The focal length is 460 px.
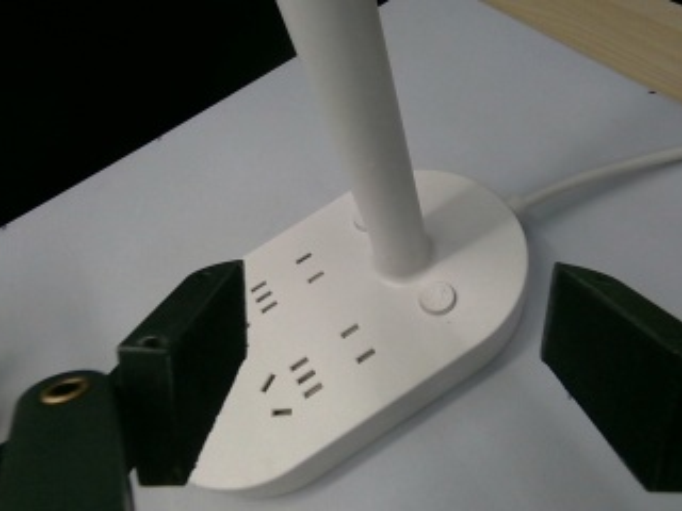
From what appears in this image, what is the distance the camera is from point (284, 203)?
0.282 m

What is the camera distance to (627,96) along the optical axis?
25.7cm

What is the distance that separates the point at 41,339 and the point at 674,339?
31.1 centimetres

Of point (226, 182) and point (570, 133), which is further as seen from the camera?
point (226, 182)

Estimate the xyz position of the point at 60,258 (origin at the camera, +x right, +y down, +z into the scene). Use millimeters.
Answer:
(-186, 2, 310)

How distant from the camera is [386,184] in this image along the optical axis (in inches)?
5.89

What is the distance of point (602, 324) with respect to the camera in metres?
0.081

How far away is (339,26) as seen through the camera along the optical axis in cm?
11.0

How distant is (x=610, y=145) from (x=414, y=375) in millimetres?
169

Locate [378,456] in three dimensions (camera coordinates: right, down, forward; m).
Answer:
(0.016, 0.084, 0.192)

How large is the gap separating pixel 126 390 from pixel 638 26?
380 millimetres

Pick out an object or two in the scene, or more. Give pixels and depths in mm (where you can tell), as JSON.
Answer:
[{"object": "round button", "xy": [437, 297], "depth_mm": 187}, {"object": "white power cord", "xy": [642, 160]}, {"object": "post", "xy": [367, 137], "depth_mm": 134}]

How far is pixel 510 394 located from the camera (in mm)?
190

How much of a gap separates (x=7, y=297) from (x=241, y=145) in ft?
0.599

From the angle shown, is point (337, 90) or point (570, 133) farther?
point (570, 133)

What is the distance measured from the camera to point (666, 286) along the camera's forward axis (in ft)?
0.645

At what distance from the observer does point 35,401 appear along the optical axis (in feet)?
0.200

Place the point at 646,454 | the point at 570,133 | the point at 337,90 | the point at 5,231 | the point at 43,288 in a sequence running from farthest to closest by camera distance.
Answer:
1. the point at 5,231
2. the point at 43,288
3. the point at 570,133
4. the point at 337,90
5. the point at 646,454
